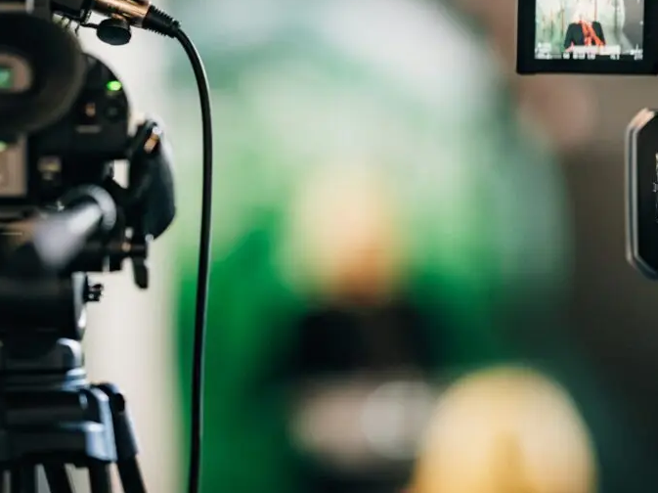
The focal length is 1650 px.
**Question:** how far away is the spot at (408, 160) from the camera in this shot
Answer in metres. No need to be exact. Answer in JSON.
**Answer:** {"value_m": 1.4}

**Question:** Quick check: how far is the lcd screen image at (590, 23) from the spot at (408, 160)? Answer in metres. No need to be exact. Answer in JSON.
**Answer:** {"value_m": 0.3}

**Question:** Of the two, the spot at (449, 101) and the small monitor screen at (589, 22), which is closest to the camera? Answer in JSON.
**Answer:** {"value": "small monitor screen at (589, 22)"}

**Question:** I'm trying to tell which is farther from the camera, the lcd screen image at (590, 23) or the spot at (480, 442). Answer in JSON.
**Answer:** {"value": "spot at (480, 442)"}

